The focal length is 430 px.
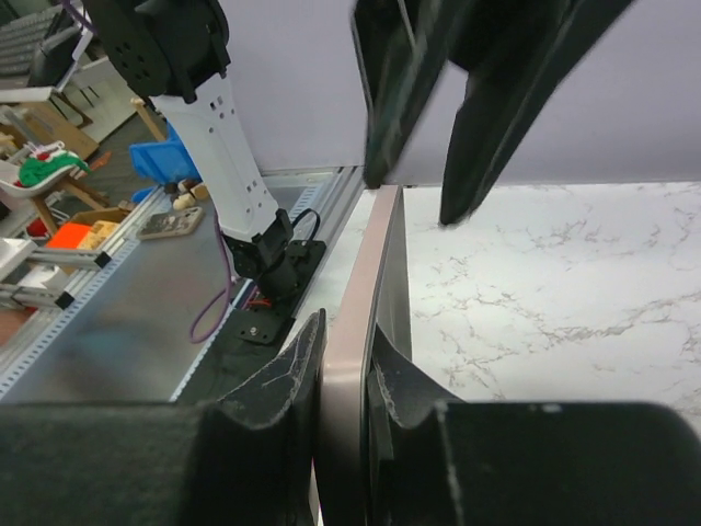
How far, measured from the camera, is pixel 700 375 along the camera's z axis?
399 millimetres

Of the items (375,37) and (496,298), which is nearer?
(375,37)

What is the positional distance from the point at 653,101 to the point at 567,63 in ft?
1.948

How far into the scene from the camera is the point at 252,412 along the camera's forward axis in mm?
70

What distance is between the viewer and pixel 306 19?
2.142 ft

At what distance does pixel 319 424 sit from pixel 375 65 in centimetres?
10.8

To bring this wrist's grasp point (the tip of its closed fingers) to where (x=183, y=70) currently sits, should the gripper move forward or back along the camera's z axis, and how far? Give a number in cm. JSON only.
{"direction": "forward", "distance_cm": 21.6}

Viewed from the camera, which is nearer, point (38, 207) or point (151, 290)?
point (151, 290)

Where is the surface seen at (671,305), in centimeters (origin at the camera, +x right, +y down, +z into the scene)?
(34.6, 4.4, 45.4)

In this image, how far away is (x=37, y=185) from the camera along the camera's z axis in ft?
8.168

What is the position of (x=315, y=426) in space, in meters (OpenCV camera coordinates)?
(-0.007, 0.034, 0.090)

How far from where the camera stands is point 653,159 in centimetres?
61.6

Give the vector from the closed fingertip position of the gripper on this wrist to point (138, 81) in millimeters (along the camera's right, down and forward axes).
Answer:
(-181, -180, 220)

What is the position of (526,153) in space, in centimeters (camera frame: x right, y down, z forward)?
(28.5, -17.6, 68.2)

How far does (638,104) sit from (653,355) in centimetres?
35.1

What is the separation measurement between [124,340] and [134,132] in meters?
4.018

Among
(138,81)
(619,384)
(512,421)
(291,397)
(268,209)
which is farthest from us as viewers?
(268,209)

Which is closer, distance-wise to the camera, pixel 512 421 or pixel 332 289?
pixel 512 421

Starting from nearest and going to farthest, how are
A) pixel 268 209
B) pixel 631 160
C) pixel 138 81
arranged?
pixel 138 81
pixel 268 209
pixel 631 160

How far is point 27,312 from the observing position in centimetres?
85.3

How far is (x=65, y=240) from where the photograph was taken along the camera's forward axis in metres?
2.115

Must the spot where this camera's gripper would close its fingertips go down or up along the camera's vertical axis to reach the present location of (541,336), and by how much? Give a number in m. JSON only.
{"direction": "down", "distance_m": 0.060}

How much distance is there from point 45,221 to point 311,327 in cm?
317.1

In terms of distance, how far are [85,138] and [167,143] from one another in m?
3.531

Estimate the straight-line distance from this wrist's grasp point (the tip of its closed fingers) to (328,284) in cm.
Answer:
49.4

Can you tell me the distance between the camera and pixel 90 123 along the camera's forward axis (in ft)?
14.037

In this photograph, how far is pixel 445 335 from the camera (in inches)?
20.34
